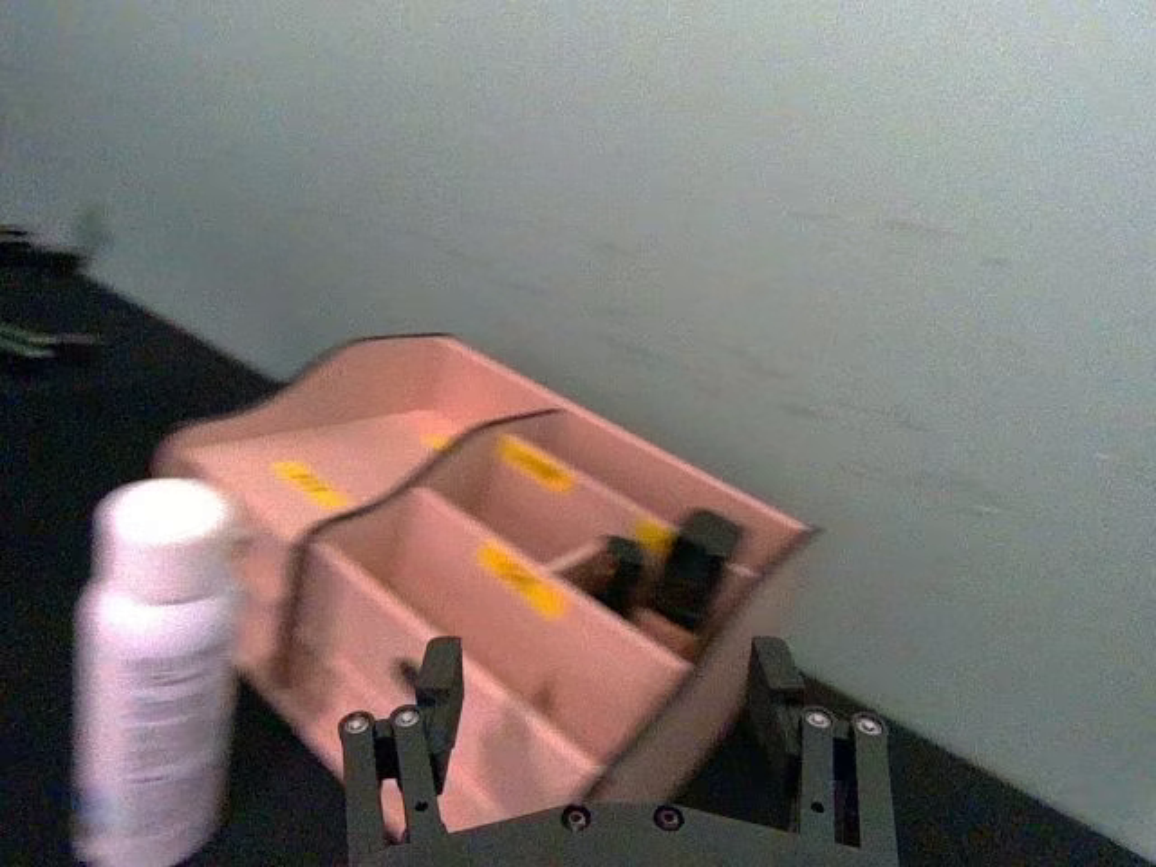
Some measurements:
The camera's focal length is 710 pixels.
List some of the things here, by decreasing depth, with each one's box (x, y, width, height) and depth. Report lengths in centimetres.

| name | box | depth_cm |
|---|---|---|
| pink desk organizer | [155, 336, 656, 493] | 34.8 |
| black plastic object | [594, 536, 51, 80] | 31.2 |
| black plastic object | [652, 509, 90, 121] | 29.5 |
| white bottle | [74, 479, 164, 388] | 22.1 |

